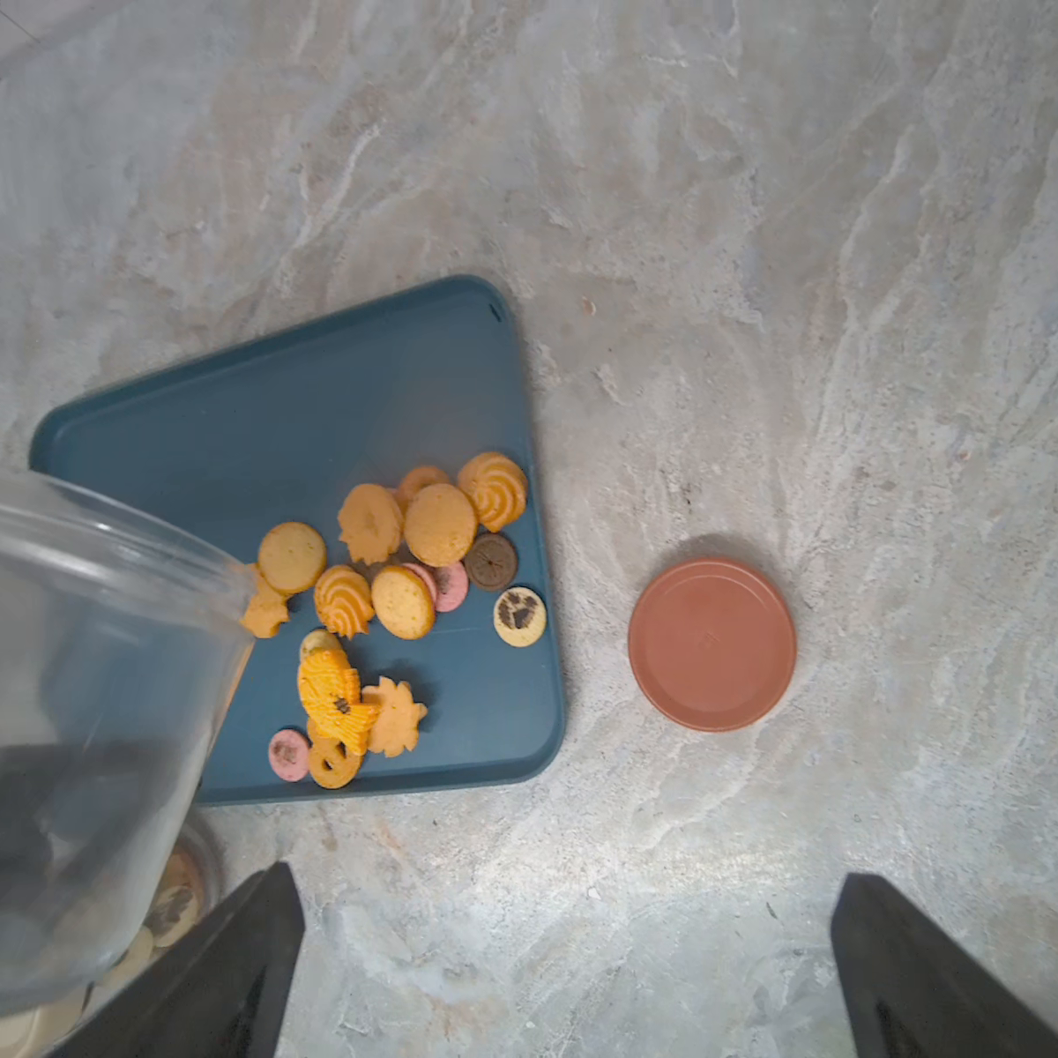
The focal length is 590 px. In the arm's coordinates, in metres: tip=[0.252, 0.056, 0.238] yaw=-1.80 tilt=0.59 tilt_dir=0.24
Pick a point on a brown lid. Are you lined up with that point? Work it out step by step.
Brown lid: at (710, 644)
Going straight down, the gripper lands at: (689, 694)
Gap right in the image ≈ 0.010 m
Gap up in the image ≈ 0.023 m
Image right, in the arm's axes = (cos(yaw), sin(yaw)) = (cos(-1.80), sin(-1.80)) = (-0.227, -0.974)
Image up, in the arm's axes = (-sin(yaw), cos(yaw)) = (0.974, -0.227)
Move = gap right * image right + gap up * image up = 0.010 * (-0.227, -0.974) + 0.023 * (0.974, -0.227) = (0.020, -0.015) m
Goal = tip + move = (0.252, 0.056) + (0.020, -0.015) = (0.272, 0.041) m
Distance to move = sqrt(0.020^2 + (-0.015)^2) = 0.025 m
Lined up (within 0.02 m)? 0.025 >= 0.02, so no
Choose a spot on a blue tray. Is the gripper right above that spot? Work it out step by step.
Blue tray: at (240, 443)
Going straight down, the gripper lands at: (689, 694)
Gap right in the image ≈ -0.291 m
Gap up in the image ≈ 0.138 m
Image right, in the arm's axes = (cos(yaw), sin(yaw)) = (cos(-1.80), sin(-1.80)) = (-0.227, -0.974)
Image up, in the arm's axes = (-sin(yaw), cos(yaw)) = (0.974, -0.227)
Move = gap right * image right + gap up * image up = -0.291 * (-0.227, -0.974) + 0.138 * (0.974, -0.227) = (0.200, 0.252) m
Goal = tip + move = (0.252, 0.056) + (0.200, 0.252) = (0.452, 0.308) m
Distance to move = sqrt(0.200^2 + 0.252^2) = 0.322 m
Lined up (within 0.02 m)? 0.322 >= 0.02, so no
